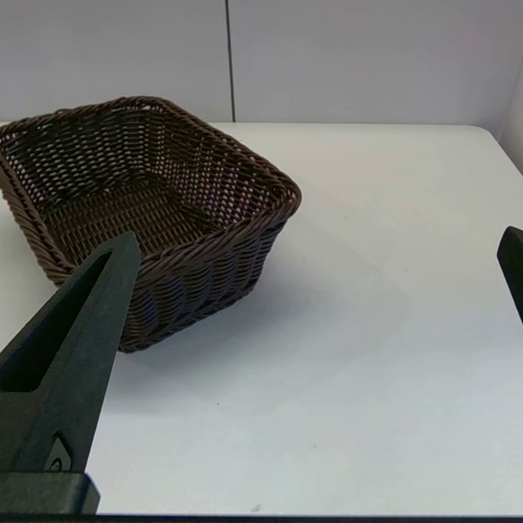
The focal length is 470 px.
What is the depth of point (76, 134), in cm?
49.9
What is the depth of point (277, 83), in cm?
67.8
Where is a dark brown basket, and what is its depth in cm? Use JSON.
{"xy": [110, 168], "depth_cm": 53.8}
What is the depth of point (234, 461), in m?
0.308
